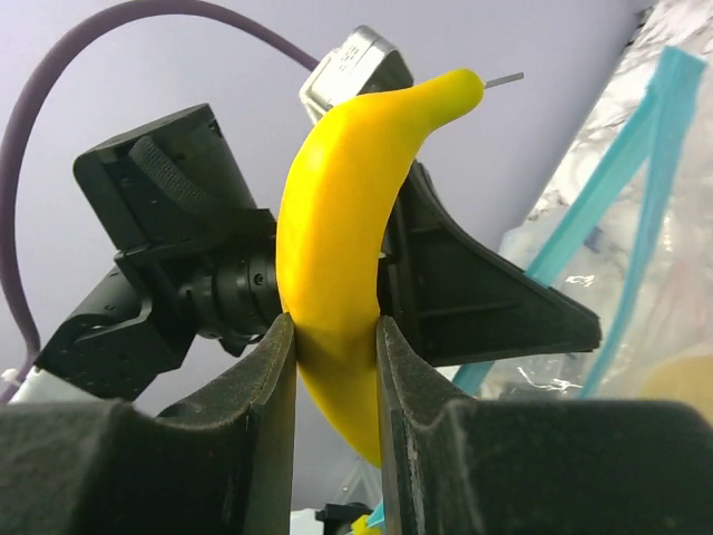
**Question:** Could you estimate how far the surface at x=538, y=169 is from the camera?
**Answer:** ~68.5 centimeters

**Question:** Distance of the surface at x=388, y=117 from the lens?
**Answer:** ~12.5 centimeters

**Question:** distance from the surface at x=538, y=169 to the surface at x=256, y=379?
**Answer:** ~69.0 centimeters

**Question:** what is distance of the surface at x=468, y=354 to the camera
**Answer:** ~18.9 centimeters

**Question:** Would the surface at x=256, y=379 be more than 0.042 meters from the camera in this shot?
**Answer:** yes

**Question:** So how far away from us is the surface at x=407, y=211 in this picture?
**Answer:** ~19.1 centimeters

